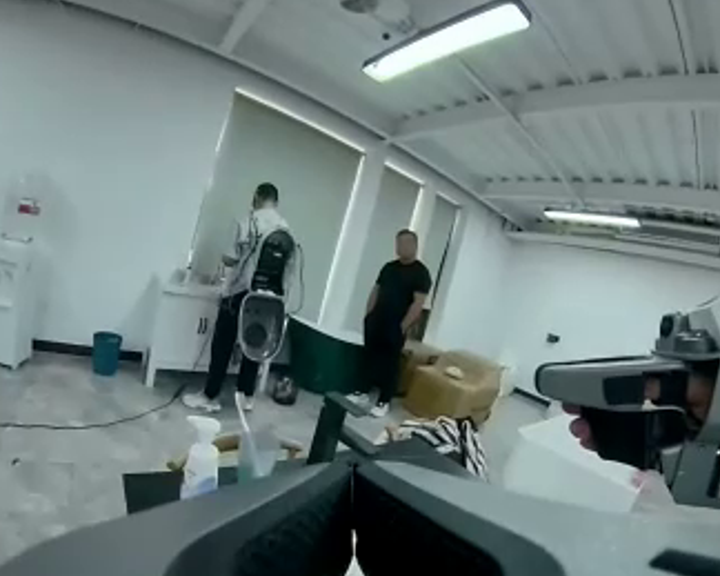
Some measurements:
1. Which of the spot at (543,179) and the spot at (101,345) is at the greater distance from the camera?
spot at (543,179)
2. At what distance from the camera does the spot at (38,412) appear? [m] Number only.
1.35
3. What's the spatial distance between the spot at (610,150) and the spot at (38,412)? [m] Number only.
4.68
